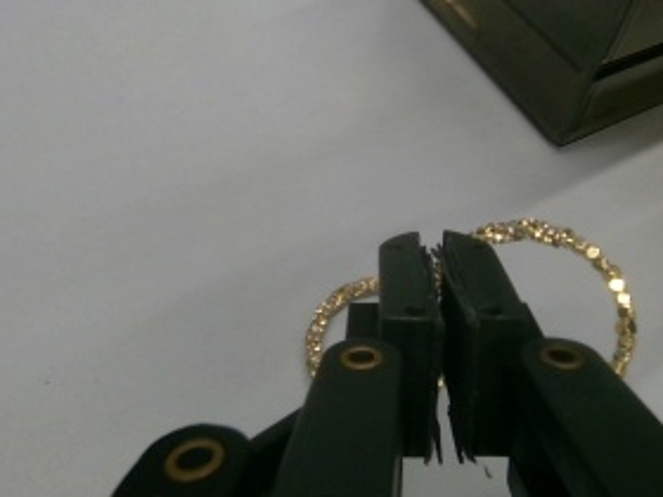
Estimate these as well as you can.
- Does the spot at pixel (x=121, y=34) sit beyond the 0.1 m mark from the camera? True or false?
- true
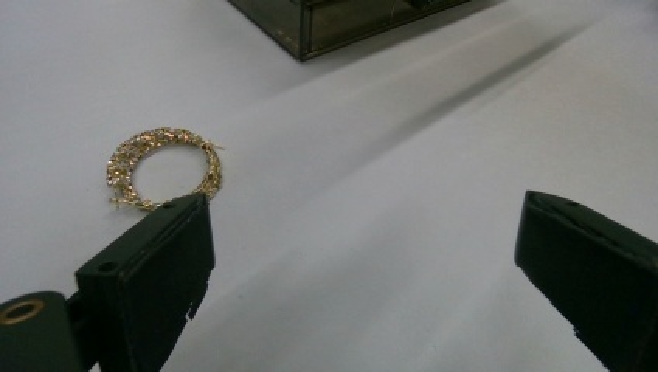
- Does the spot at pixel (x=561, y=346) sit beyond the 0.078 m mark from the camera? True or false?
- true
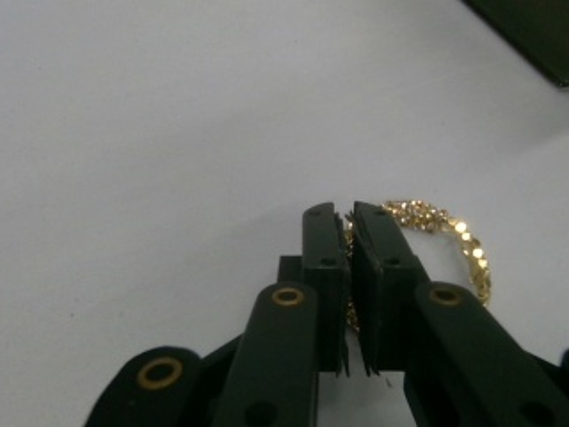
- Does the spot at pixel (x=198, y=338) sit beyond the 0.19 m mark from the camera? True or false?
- false
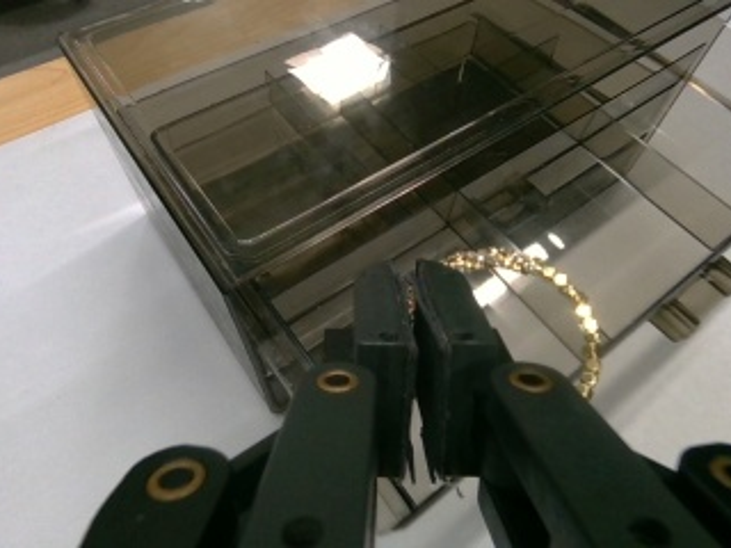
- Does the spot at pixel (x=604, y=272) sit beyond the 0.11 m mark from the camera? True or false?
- true
